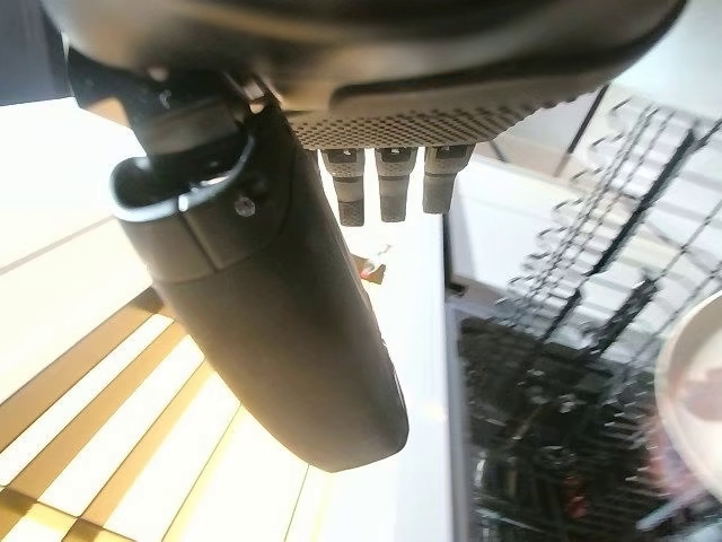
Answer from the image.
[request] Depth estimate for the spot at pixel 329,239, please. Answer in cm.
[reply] 6.4 cm or so.
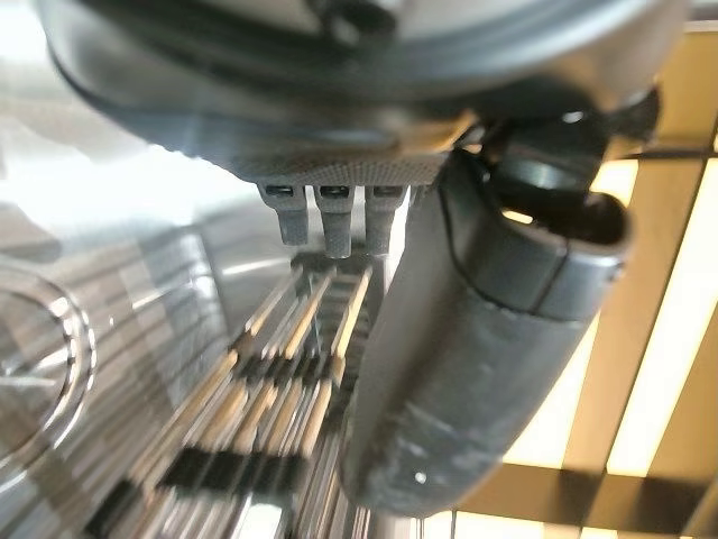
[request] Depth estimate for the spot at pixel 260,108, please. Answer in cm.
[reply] 5.1 cm or so.
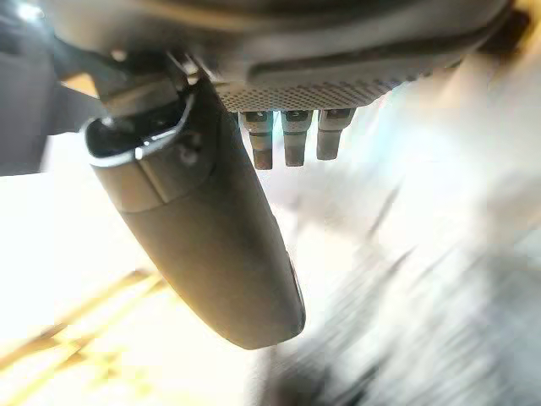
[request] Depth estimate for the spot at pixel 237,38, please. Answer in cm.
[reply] 4.8 cm or so.
